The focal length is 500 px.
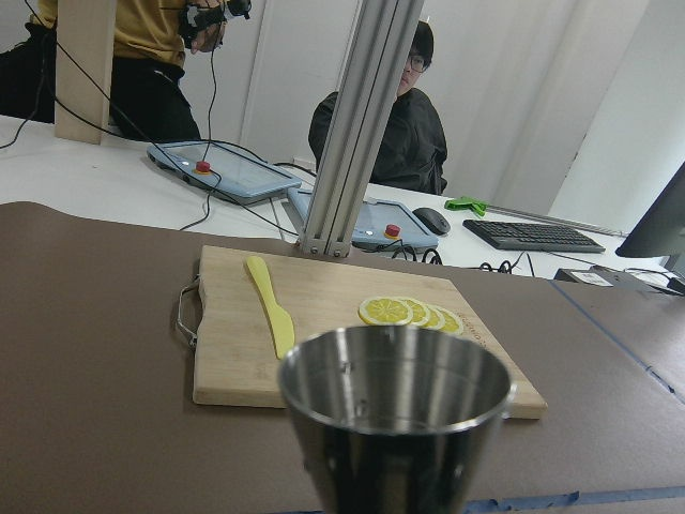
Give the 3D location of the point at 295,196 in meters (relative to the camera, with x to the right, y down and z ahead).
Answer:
(-0.101, -0.136, 1.069)

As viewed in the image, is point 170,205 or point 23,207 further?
point 170,205

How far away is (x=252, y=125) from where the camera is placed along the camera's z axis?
2474mm

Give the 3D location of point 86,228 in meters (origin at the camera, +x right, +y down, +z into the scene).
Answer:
(-0.294, -0.036, 0.569)

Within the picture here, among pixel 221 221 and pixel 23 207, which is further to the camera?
pixel 221 221

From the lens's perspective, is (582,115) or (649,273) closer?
(649,273)

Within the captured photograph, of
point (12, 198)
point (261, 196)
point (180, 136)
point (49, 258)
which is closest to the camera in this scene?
point (49, 258)

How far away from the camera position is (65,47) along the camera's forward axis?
3.328ft

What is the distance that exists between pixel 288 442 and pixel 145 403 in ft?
0.363

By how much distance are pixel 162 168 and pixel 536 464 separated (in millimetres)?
946

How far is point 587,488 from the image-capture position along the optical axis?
1.365 feet

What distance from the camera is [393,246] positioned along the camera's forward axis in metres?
1.002

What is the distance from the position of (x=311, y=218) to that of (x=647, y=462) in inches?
17.36

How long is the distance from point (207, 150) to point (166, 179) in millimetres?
178

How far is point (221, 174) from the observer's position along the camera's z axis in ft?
3.472

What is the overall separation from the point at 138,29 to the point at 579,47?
1914mm

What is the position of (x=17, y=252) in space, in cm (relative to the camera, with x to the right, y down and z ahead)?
(-32.3, -0.8, 49.3)

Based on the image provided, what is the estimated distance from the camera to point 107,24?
101.7 cm

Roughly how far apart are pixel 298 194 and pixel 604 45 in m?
1.830

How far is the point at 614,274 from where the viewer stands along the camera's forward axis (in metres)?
1.070

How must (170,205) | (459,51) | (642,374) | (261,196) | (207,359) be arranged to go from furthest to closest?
(459,51) > (261,196) > (170,205) > (642,374) > (207,359)

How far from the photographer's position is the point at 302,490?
1.114ft

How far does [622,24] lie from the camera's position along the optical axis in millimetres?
2098
